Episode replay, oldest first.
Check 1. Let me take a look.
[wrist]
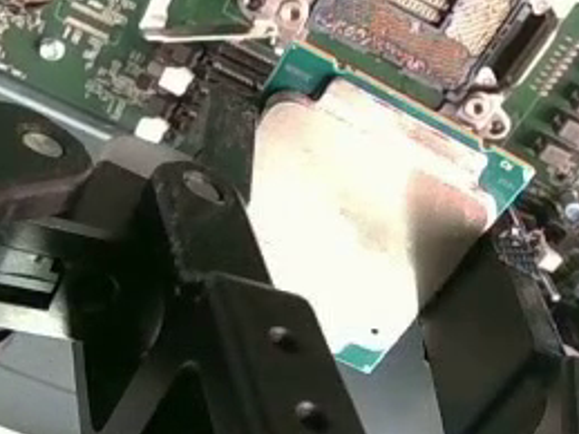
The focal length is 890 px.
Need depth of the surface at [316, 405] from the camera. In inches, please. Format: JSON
{"value_in": 3}
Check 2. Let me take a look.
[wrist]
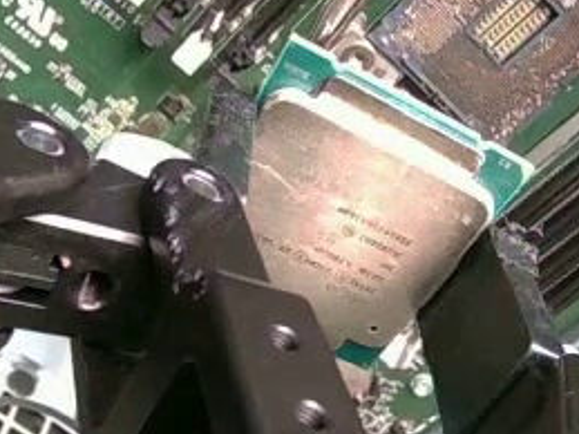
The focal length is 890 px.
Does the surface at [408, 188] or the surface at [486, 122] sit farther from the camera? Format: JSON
{"value": "surface at [486, 122]"}
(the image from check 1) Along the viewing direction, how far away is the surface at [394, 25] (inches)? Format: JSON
{"value_in": 11}
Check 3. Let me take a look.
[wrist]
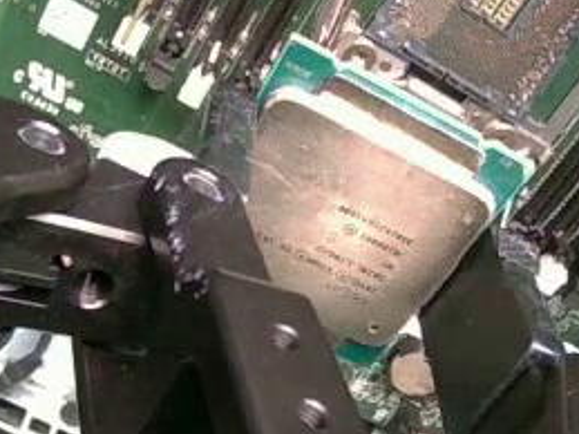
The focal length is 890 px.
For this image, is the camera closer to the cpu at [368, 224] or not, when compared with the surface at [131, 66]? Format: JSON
{"value": true}
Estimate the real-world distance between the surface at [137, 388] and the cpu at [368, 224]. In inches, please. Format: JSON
{"value_in": 2}
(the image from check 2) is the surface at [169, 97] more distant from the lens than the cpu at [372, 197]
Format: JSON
{"value": true}
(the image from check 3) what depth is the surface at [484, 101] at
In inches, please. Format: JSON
{"value_in": 10}
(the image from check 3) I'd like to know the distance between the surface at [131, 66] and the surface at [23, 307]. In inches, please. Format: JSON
{"value_in": 6}
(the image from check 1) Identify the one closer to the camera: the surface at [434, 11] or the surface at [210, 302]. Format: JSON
{"value": "surface at [210, 302]"}
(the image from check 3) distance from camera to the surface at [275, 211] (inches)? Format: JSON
{"value_in": 6}
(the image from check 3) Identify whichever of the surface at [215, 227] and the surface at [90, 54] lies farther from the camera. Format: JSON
{"value": "surface at [90, 54]"}
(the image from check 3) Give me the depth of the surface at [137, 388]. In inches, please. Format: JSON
{"value_in": 4}
